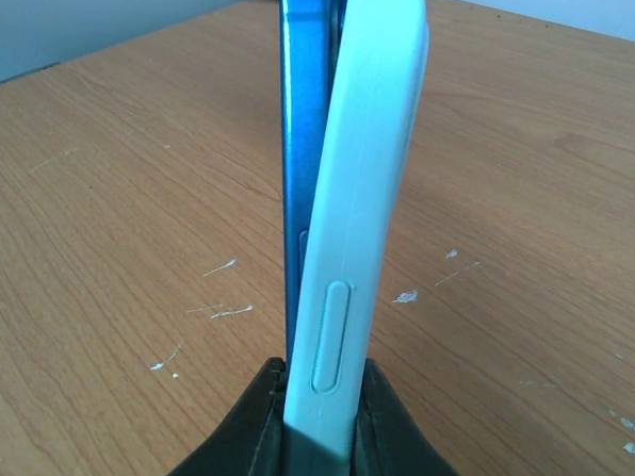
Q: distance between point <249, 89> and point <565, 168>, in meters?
approximately 0.250 m
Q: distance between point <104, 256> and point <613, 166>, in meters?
approximately 0.316 m
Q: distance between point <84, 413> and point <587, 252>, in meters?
approximately 0.252 m
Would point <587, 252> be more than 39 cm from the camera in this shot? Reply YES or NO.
NO
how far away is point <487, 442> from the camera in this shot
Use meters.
approximately 0.158 m
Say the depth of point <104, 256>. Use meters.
approximately 0.232 m
